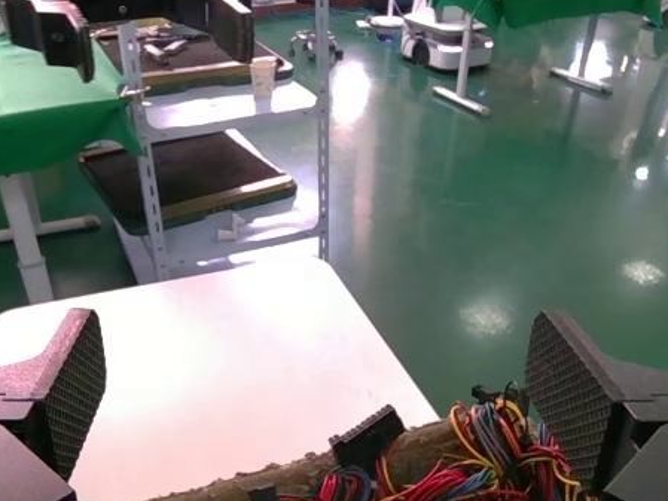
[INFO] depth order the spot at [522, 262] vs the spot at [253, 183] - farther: the spot at [522, 262]
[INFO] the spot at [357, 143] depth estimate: 9.3 feet
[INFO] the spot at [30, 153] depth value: 3.9 feet
